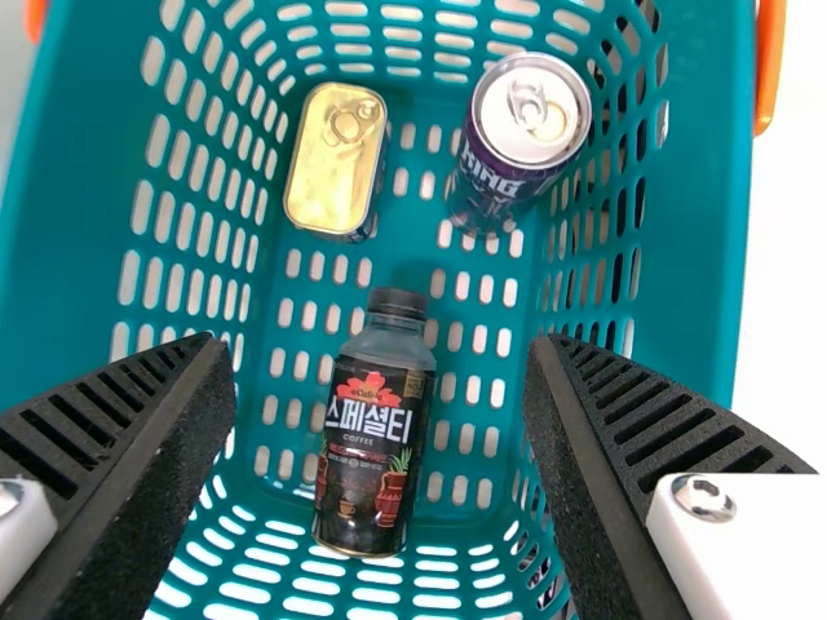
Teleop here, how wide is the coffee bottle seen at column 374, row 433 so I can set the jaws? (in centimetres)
Close to 6.1cm.
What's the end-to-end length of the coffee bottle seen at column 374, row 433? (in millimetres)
It's about 162mm long.
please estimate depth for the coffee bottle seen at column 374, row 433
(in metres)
About 0.299m.
